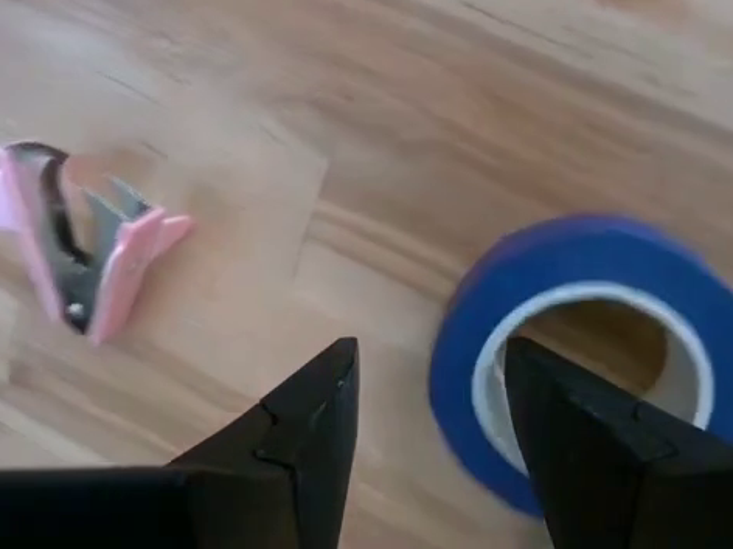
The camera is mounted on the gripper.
**Of the two sideways gaps around the pink stapler remover at (75, 252), is the gap to the left border the smaller one? Format: JSON**
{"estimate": "yes"}

**From the camera's viewpoint, on which side of the blue tape roll at (600, 351) is the pink stapler remover at (75, 252) not located: right or left? Format: JSON**
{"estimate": "right"}

**Suppose a robot must pull the blue tape roll at (600, 351), not push it, so it lines up with the image centre. Which side of the blue tape roll at (600, 351) should the gripper hold, right or left? Format: JSON**
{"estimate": "left"}

